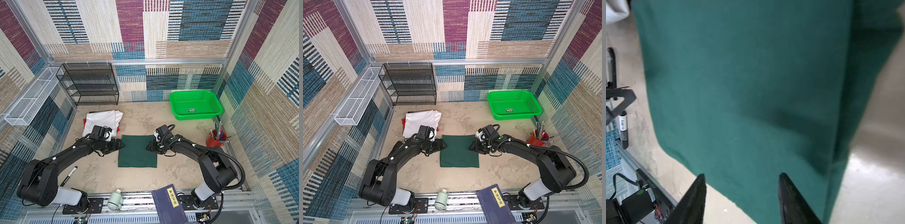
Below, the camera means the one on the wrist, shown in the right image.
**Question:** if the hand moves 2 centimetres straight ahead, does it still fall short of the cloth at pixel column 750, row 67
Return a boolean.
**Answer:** true

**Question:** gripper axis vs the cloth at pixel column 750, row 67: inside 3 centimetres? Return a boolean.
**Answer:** false

